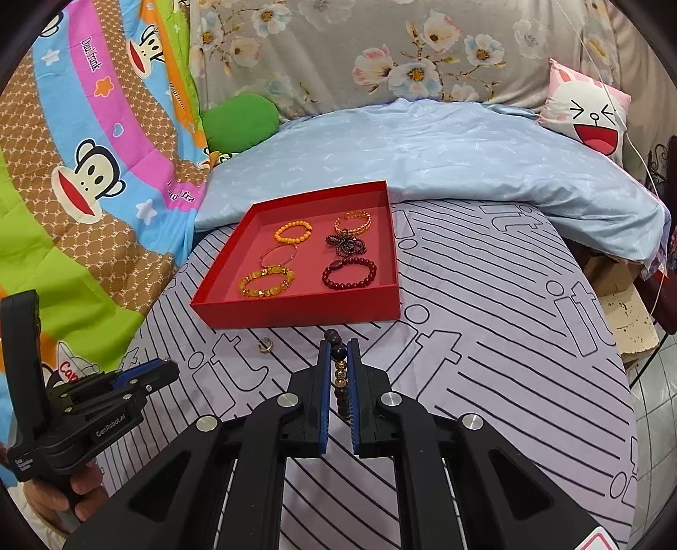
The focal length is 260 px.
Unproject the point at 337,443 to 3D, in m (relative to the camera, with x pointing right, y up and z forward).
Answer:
(-0.002, -0.130, 0.187)

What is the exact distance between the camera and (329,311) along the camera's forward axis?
10.12 inches

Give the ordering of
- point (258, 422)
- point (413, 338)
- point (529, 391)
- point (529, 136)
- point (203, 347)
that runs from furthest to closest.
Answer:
point (529, 136) → point (203, 347) → point (413, 338) → point (529, 391) → point (258, 422)

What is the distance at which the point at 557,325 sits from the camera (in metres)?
0.199

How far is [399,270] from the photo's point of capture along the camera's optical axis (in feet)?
1.018

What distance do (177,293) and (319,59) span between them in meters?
1.025

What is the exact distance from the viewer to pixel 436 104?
0.817m

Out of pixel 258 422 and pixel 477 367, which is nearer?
pixel 258 422

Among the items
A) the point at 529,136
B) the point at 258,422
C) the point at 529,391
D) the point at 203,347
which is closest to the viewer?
the point at 258,422

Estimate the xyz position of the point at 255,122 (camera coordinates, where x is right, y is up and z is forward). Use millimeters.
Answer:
(-347, 665, 889)

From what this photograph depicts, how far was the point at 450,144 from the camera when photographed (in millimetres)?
512

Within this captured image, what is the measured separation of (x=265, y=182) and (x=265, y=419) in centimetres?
57.0

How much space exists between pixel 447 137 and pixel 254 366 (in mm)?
660

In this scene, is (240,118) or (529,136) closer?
(529,136)

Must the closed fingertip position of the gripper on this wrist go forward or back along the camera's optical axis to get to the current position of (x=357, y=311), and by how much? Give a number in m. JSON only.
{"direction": "forward", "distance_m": 0.126}

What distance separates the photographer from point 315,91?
89.8 cm

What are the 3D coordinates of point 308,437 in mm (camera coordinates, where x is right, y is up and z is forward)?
(-8, -41, 62)

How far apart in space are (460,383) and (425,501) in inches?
7.38

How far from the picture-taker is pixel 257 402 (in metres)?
0.228

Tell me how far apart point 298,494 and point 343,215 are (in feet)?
1.291

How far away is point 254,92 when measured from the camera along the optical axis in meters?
0.905

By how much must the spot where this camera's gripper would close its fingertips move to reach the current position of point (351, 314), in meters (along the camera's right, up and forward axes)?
(0.010, 0.008, 0.129)

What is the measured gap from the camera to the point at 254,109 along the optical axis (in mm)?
886

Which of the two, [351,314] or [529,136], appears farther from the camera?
[529,136]

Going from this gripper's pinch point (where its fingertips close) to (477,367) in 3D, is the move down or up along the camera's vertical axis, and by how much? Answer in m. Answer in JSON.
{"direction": "down", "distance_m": 0.037}

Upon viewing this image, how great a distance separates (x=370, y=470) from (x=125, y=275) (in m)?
0.522

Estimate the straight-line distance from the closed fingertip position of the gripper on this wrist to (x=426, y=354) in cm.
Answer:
12.8
